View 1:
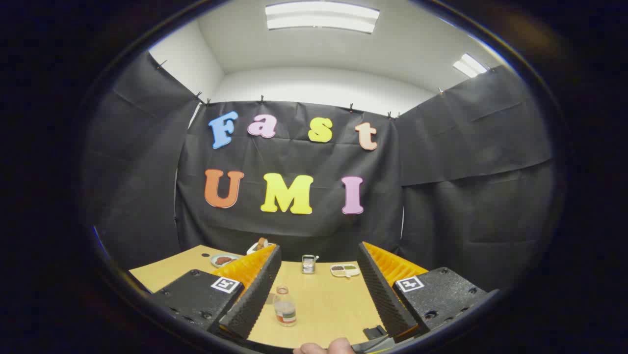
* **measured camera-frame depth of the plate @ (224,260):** 29.1 inches
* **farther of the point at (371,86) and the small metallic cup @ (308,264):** The point at (371,86)
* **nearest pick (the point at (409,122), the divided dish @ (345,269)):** The divided dish @ (345,269)
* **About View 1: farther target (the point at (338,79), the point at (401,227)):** The point at (338,79)
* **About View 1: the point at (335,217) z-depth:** 42.7 inches
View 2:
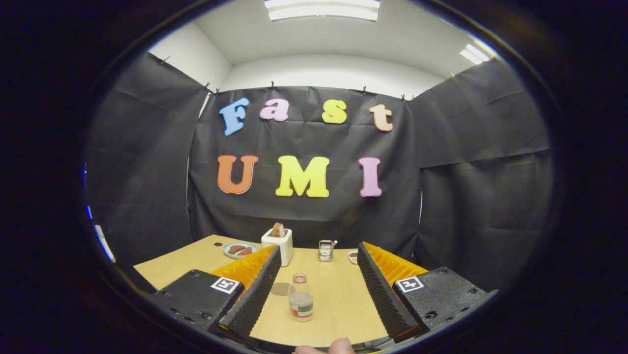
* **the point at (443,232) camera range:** 30.8 inches
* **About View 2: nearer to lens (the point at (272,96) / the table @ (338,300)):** The table @ (338,300)
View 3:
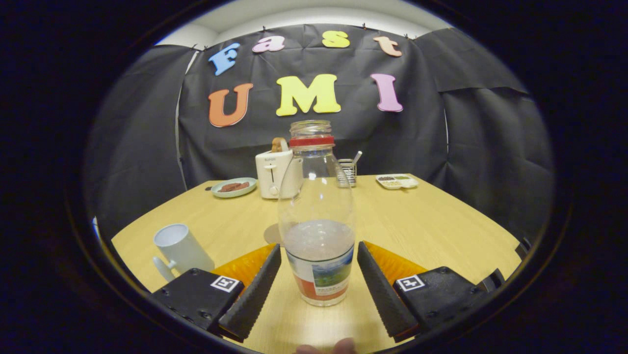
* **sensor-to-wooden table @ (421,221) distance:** 12.8 inches
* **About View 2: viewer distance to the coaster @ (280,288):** 18.8 inches
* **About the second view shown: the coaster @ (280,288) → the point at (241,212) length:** 28.2 inches
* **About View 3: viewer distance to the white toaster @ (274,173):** 19.6 inches
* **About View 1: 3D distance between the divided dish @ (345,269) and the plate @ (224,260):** 28.5 inches
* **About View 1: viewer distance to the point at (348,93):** 59.3 inches
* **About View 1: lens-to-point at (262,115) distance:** 48.1 inches
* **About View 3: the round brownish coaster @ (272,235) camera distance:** 13.1 inches
